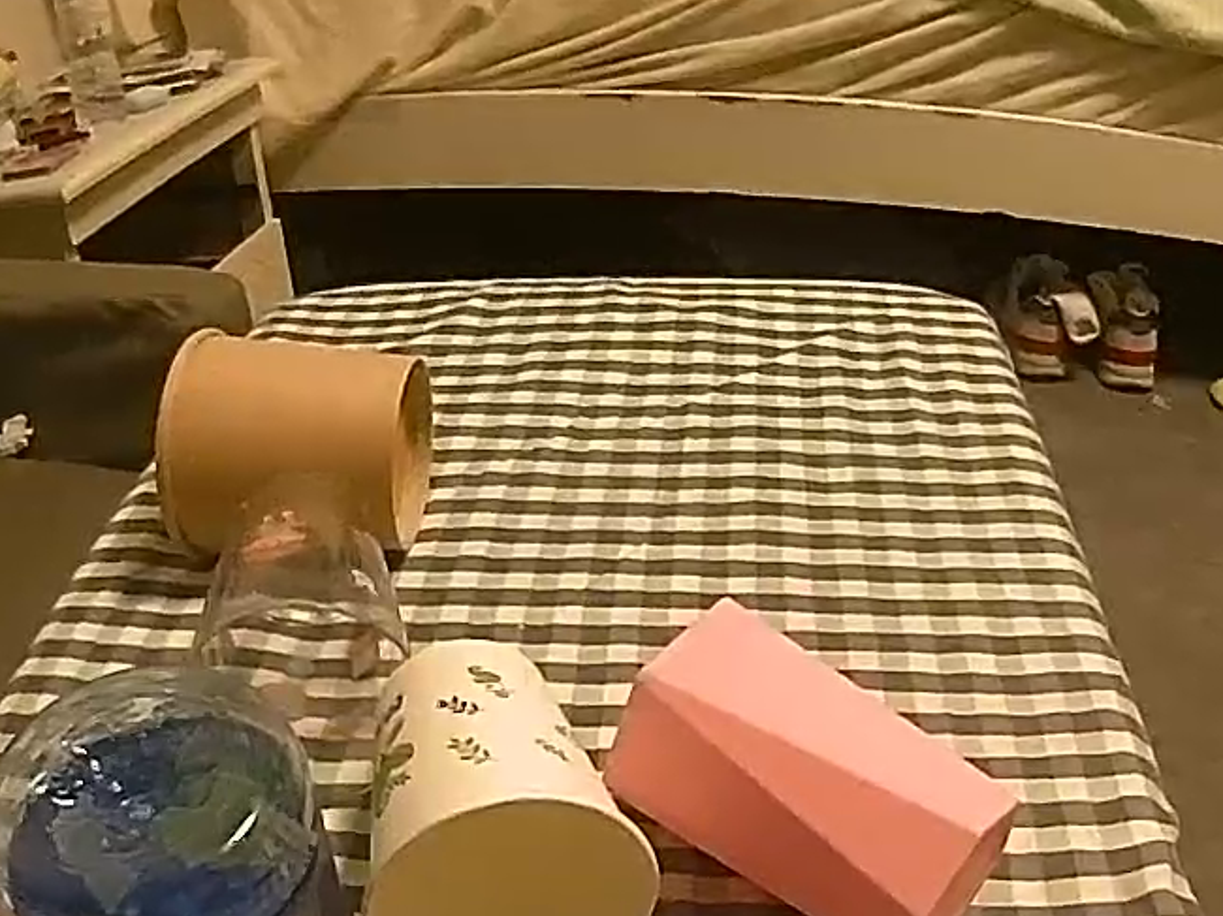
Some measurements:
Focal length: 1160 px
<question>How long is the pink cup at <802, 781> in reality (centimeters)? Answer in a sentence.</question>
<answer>Judging from the image, the pink cup at <802, 781> is about 10.1 cm long.</answer>
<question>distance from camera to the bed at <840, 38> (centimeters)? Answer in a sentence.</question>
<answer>In camera coordinates, the bed at <840, 38> has a depth of 130.6 cm.</answer>
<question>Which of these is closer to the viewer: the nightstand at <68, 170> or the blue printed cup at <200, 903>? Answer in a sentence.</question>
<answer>Between the nightstand at <68, 170> and the blue printed cup at <200, 903>, the one closer to the camera is the blue printed cup.</answer>
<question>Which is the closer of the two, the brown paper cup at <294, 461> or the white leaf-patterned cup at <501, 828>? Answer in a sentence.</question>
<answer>Between the white leaf-patterned cup at <501, 828> and the brown paper cup at <294, 461>, the nearer to the camera turns out to be the white leaf-patterned cup.</answer>
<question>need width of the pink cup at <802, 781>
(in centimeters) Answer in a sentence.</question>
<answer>The pink cup at <802, 781> is roughly 5.7 cm across.</answer>
